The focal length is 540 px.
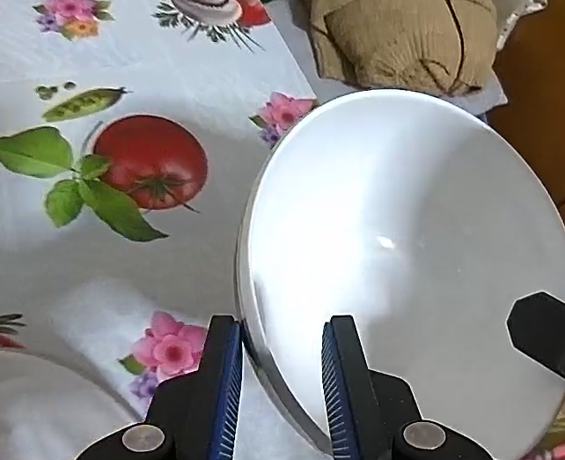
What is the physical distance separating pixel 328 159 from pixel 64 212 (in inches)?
6.55

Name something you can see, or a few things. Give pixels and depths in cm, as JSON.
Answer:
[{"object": "white bowl", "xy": [413, 257], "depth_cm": 18.6}]

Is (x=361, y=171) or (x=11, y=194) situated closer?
(x=361, y=171)

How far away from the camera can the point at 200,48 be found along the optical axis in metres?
0.370

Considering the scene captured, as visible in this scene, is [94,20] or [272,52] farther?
[272,52]

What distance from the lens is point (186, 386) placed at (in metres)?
0.099

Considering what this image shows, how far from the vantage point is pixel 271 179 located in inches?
5.75

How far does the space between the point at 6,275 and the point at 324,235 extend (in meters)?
0.165

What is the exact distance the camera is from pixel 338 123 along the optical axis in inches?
6.27

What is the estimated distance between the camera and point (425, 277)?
0.184m

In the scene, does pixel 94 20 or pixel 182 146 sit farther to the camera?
pixel 94 20

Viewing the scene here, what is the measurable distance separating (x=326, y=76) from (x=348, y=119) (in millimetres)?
496

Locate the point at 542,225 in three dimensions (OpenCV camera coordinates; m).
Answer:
(0.088, -0.001, 0.168)

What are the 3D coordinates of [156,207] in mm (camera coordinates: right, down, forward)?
(-69, -12, 292)

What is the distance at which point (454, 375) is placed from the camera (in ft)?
0.552

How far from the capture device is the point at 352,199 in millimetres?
176

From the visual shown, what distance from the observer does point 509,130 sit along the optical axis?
95.0 centimetres

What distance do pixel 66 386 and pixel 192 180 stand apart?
16.7 cm
